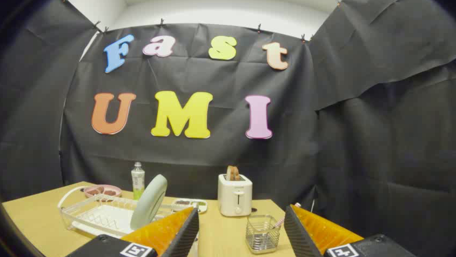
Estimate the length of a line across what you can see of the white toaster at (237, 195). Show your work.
True size ≈ 13.2 cm
Edges: (218, 195), (252, 195)
Apparent size = 252 - 218 = 34 px
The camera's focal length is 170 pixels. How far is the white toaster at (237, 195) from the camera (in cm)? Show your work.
Distance = focal length · true size / apparent size = 170 · 13.2 / 34 = 66.0 cm
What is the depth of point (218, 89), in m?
1.027
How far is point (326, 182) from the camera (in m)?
0.960
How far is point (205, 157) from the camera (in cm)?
96.4
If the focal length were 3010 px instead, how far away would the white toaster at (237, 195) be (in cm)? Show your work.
Distance = focal length · true size / apparent size = 3010 · 13.2 / 34 = 1168.6 cm
